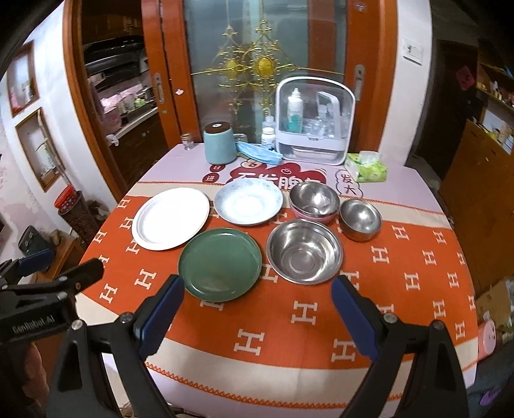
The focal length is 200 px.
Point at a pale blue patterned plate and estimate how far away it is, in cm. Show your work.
Position in the image: (248, 205)
Endpoints: (213, 201), (282, 202)
Apparent size = √((282 − 213)² + (202 − 201)²) = 69 px
Physical size ≈ 18.0 cm
Distance from the camera = focal length × physical size ÷ apparent size = 200 × 18.0 ÷ 69 = 52.2 cm
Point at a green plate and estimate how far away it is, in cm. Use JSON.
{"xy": [220, 263], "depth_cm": 40.2}
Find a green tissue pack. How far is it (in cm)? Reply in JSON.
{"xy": [366, 166], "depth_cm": 55.7}
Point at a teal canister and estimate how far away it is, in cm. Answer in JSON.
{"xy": [220, 143], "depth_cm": 61.2}
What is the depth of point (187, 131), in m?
0.80
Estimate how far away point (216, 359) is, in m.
0.27
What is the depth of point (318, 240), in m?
0.41
